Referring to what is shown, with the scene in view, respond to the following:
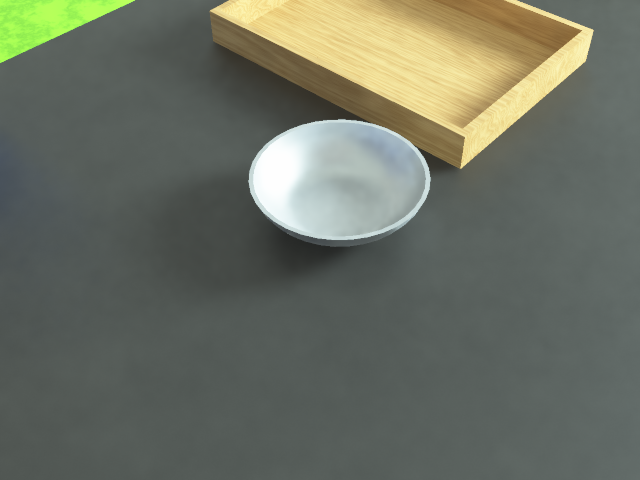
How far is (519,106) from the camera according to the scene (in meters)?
0.612

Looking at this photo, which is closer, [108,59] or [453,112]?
[453,112]

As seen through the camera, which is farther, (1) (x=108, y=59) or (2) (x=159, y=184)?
(1) (x=108, y=59)

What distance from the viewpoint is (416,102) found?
63.3 centimetres

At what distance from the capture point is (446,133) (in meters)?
0.572

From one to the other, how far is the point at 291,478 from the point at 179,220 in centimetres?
20.5

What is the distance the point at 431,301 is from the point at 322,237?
0.077m

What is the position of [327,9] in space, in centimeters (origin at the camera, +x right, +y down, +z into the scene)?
(0.7, -20.6, 73.2)

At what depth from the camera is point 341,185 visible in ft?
1.857

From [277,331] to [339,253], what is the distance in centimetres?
7.3

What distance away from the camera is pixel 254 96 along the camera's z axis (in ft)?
2.122

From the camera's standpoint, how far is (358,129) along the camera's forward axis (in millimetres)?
574

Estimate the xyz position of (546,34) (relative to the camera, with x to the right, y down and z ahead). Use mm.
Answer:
(188, -171, 679)

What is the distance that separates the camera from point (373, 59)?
0.675m

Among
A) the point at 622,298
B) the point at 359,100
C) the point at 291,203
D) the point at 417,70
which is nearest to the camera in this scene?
the point at 622,298

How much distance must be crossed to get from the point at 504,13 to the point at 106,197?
1.212ft

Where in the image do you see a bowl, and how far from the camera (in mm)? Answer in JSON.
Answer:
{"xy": [339, 182], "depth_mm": 568}

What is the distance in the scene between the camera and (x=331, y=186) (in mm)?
565
